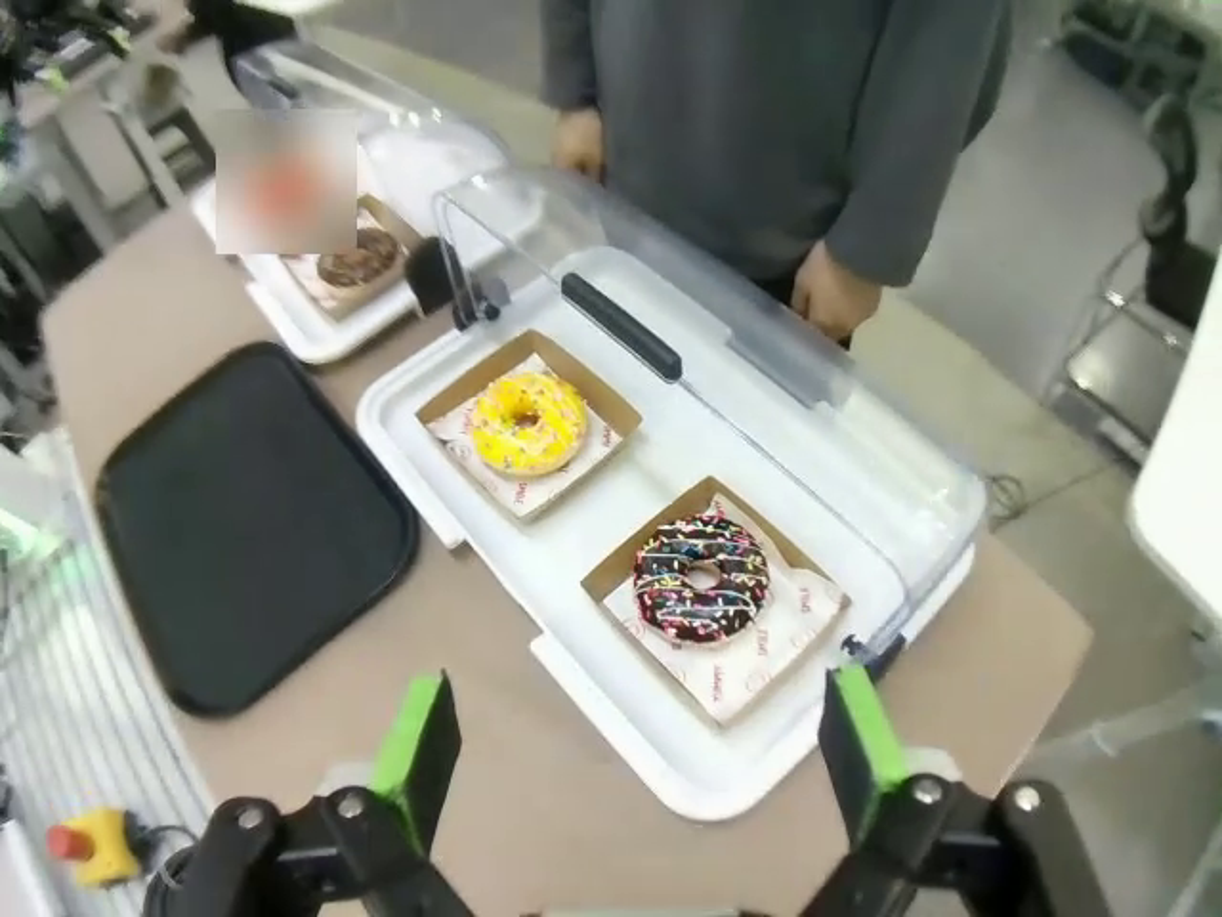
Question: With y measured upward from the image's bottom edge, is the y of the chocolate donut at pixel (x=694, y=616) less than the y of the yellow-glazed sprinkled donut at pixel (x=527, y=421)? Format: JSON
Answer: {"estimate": "yes"}

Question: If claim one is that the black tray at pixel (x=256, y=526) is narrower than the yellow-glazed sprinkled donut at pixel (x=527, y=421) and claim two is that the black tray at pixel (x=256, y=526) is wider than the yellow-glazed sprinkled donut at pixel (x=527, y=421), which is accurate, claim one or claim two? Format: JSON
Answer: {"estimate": "claim two"}

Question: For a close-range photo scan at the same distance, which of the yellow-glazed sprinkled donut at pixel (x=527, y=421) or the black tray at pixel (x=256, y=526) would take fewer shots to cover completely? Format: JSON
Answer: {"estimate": "the yellow-glazed sprinkled donut"}

